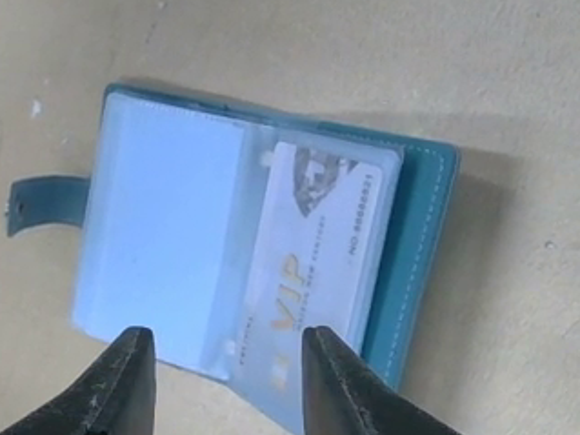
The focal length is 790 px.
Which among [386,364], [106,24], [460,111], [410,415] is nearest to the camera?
[410,415]

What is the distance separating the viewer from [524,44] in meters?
0.248

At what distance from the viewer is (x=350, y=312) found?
9.43 inches

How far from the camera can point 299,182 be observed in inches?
10.34

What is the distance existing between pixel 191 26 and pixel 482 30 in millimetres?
112

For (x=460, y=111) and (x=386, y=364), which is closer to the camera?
(x=386, y=364)

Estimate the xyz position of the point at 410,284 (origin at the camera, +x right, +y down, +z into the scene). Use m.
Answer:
(0.034, 0.020, 0.232)

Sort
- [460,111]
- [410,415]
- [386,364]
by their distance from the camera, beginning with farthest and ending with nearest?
[460,111]
[386,364]
[410,415]

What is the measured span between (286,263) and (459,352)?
6.3 cm

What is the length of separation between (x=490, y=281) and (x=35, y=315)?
204 mm

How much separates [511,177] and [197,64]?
127mm

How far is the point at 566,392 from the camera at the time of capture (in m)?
0.242

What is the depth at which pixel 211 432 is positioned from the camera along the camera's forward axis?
0.999 ft

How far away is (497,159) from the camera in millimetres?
252

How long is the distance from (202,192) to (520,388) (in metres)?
0.128

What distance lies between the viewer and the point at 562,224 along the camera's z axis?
0.243 meters

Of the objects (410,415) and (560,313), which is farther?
(560,313)

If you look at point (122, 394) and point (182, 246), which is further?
point (182, 246)

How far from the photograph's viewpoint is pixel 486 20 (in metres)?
0.253

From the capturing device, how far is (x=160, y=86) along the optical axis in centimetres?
31.4

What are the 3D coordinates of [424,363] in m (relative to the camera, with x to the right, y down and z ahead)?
(0.044, 0.048, 0.263)

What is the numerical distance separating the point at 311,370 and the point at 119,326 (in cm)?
19.5

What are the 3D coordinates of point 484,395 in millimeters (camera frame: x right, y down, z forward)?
(61, 57, 253)
